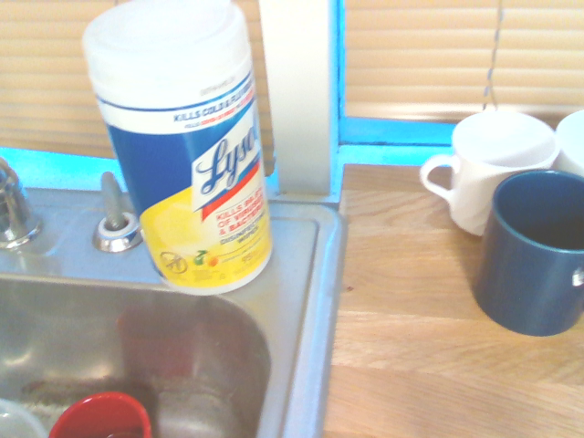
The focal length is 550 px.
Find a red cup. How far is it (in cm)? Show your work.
Pixel: (104, 414)
Opposite edges: (62, 414), (147, 414)
Span in pixels = 147 - 62 = 85 px
Real span: about 7.7 cm
Distance from the camera = focal length * real span / span in pixels = 550 * 7.7 / 85 = 49.8 cm
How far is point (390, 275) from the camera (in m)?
0.462
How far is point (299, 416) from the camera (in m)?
0.362
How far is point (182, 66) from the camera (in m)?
0.309
